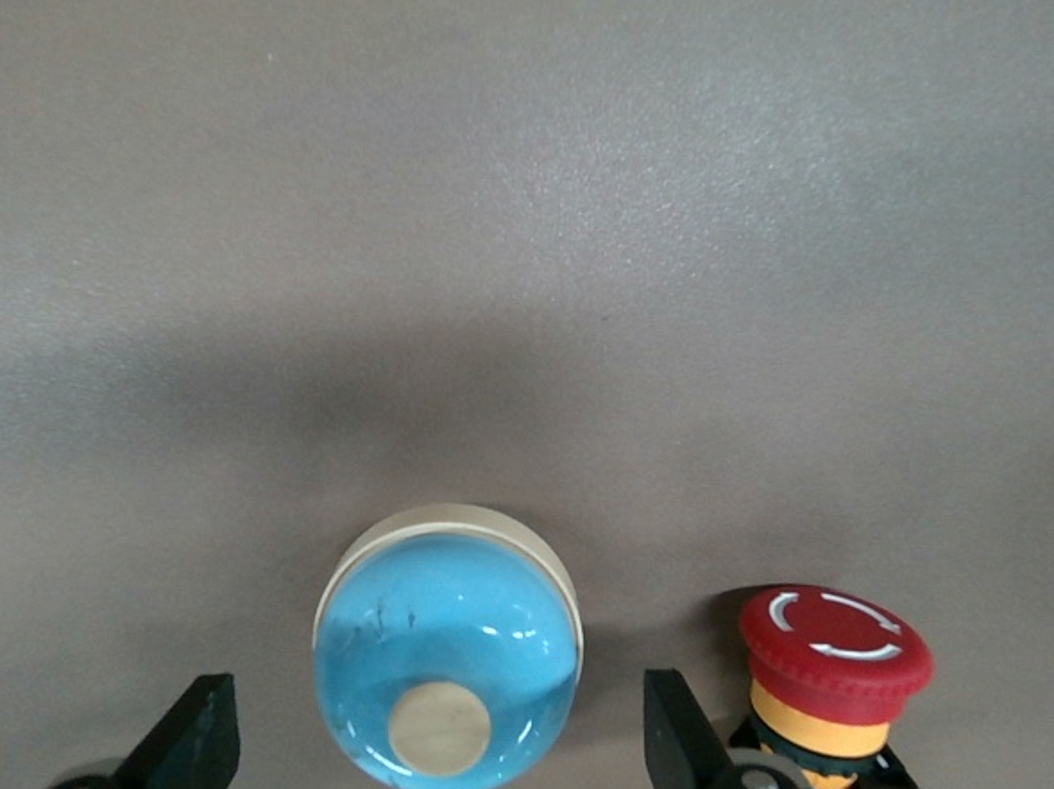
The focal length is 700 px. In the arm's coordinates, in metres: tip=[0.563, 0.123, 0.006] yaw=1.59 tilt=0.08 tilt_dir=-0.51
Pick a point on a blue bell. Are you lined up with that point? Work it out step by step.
Blue bell: at (450, 648)
Where the gripper would land: (439, 684)
Offset right in the picture ≈ 0.004 m
Offset up in the picture ≈ 0.022 m
Picture right, in the arm's axes = (cos(yaw), sin(yaw)) = (cos(1.59), sin(1.59)) = (-0.019, 1.000)
Picture up, in the arm's axes = (-sin(yaw), cos(yaw)) = (-1.000, -0.019)
Move = offset right × picture right + offset up × picture up = 0.004 × (-0.019, 1.000) + 0.022 × (-1.000, -0.019) = (-0.022, 0.004) m
Target = tip + move = (0.563, 0.123) + (-0.022, 0.004) = (0.541, 0.127) m
Distance to move = √((-0.022)² + 0.004²) = 0.022 m
Lined up (within 0.02 m)? 0.022 ≥ 0.02, so no
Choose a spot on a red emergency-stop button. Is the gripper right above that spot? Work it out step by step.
Red emergency-stop button: at (833, 671)
Where the gripper would land: (439, 684)
Offset right in the picture ≈ 0.081 m
Offset up in the picture ≈ 0.015 m
Picture right, in the arm's axes = (cos(yaw), sin(yaw)) = (cos(1.59), sin(1.59)) = (-0.019, 1.000)
Picture up, in the arm's axes = (-sin(yaw), cos(yaw)) = (-1.000, -0.019)
Move = offset right × picture right + offset up × picture up = 0.081 × (-0.019, 1.000) + 0.015 × (-1.000, -0.019) = (-0.017, 0.081) m
Target = tip + move = (0.563, 0.123) + (-0.017, 0.081) = (0.546, 0.204) m
Distance to move = √((-0.017)² + 0.081²) = 0.083 m
Lined up (within 0.02 m)? 0.083 ≥ 0.02, so no
